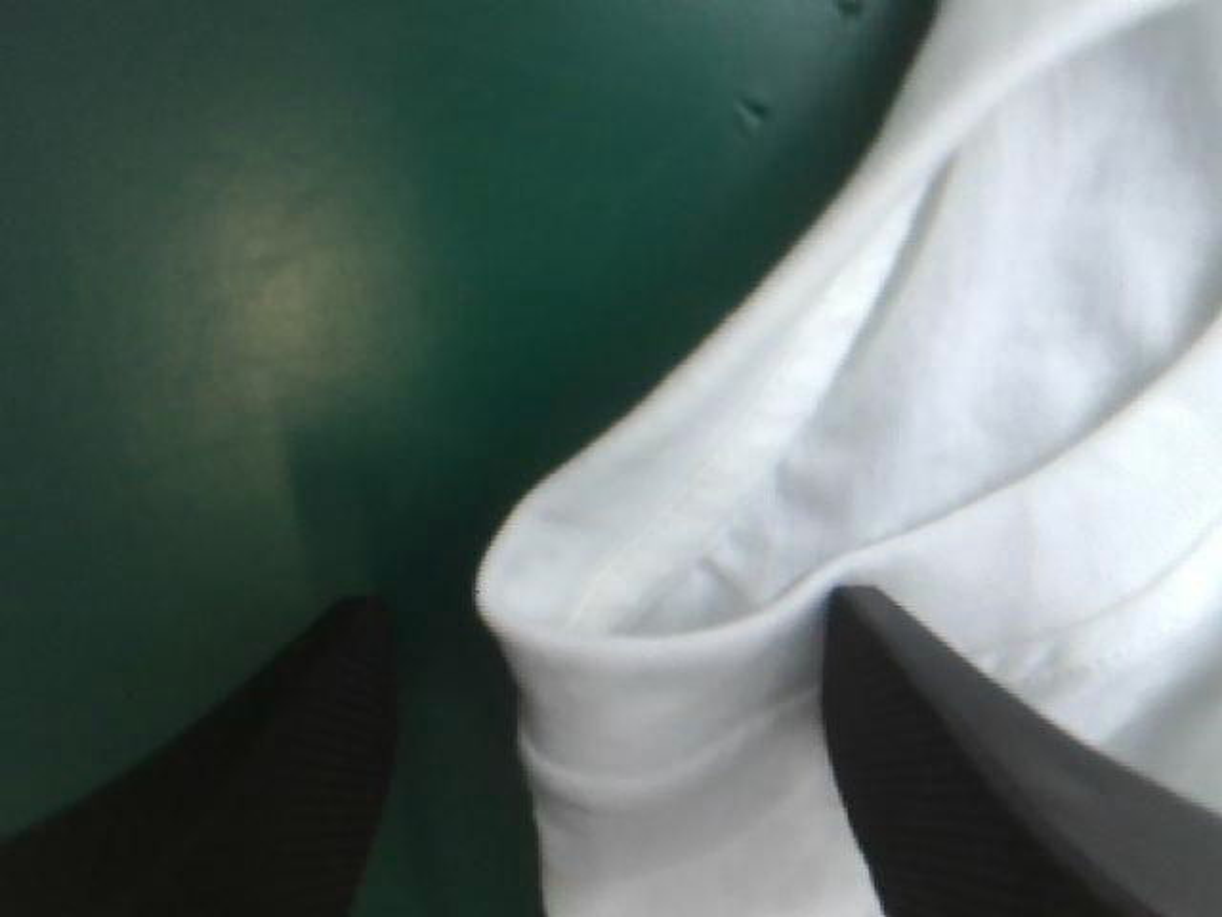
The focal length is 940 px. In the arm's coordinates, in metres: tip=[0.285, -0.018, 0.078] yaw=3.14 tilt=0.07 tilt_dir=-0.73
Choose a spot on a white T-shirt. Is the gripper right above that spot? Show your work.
White T-shirt: pixel (957, 411)
Spot straight below the gripper: (615, 659)
Gap right in the image ≈ 0.040 m
Gap up in the image ≈ 0.032 m
Image right, in the arm's axes = (cos(yaw), sin(yaw)) = (cos(3.14), sin(3.14)) = (-1.000, 0.002)
Image up, in the arm's axes = (-sin(yaw), cos(yaw)) = (-0.002, -1.000)
Move = gap right · image right + gap up · image up = 0.040 · (-1.000, 0.002) + 0.032 · (-0.002, -1.000) = (-0.040, -0.032) m
Goal = tip + move = (0.285, -0.018) + (-0.040, -0.032) = (0.245, -0.050) m
Length of the move = √((-0.040)² + (-0.032)²) = 0.051 m
Lined up (within 0.02 m)? 0.051 ≥ 0.02, so no
